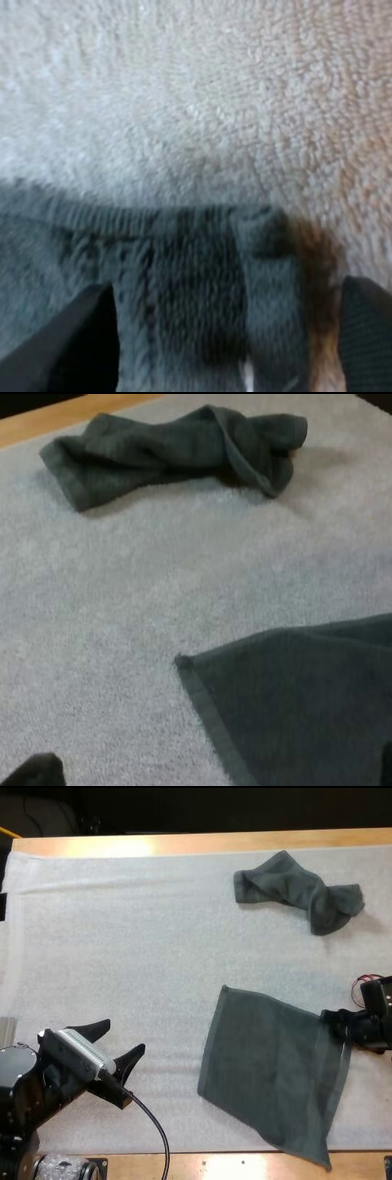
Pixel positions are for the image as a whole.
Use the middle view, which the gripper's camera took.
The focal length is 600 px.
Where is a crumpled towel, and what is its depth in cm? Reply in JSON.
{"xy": [174, 449], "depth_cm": 58.0}
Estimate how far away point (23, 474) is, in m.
0.598
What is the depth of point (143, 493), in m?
0.593
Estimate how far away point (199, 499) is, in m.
0.594
